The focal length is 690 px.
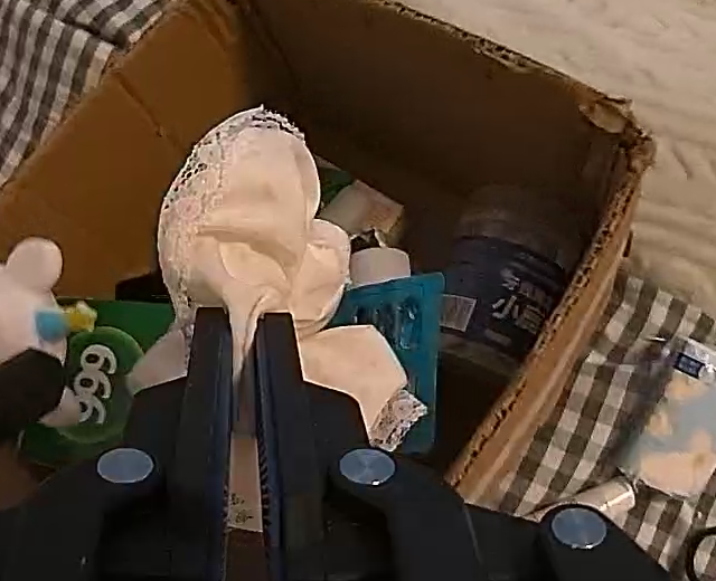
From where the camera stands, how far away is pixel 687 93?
13.51 inches

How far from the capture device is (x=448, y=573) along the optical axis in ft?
0.232

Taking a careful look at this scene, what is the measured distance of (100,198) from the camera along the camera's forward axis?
0.320 metres

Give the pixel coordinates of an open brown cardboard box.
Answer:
(610, 186)

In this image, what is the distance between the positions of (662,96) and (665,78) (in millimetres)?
12

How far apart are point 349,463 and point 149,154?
27.9 centimetres

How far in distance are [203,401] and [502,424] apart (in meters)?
0.135

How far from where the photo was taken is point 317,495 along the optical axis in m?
0.085

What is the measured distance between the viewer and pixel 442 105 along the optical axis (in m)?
0.302

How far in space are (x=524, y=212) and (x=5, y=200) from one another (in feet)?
0.768

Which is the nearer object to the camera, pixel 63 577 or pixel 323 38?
pixel 63 577

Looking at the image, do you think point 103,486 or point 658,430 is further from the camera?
point 658,430

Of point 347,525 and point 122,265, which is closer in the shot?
point 347,525

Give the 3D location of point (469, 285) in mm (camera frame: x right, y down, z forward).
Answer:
(48, -1, 295)

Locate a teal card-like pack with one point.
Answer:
[403, 314]

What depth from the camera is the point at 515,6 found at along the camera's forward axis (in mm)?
388

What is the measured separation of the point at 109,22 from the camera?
1.287 feet

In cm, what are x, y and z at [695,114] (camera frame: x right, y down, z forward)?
(18.8, -8.5, 33.8)

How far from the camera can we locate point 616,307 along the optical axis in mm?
349
